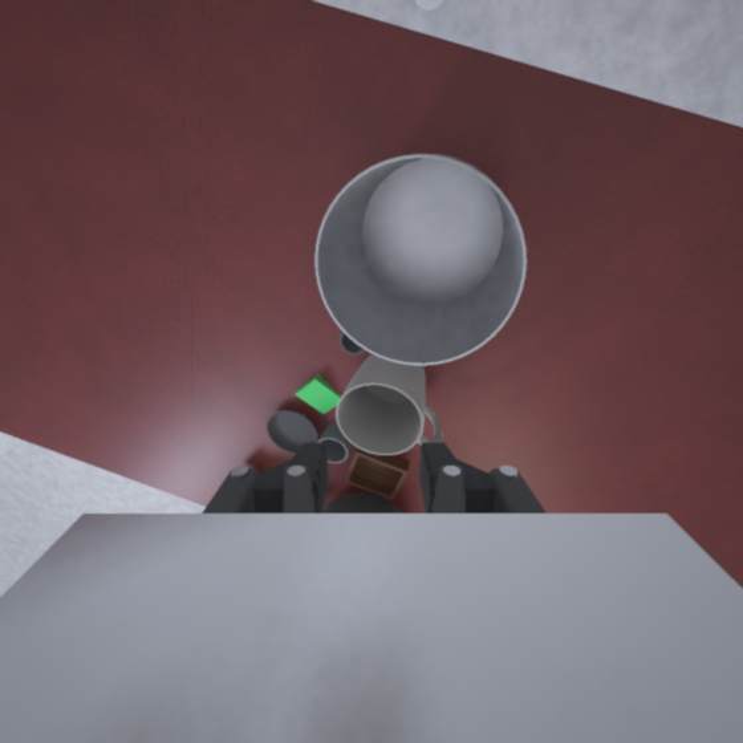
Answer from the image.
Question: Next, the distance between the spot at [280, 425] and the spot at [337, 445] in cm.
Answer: 9.1

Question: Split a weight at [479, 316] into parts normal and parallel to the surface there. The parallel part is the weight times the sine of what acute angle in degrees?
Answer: 88

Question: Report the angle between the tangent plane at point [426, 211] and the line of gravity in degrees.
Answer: 90

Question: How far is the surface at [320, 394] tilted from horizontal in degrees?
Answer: 15

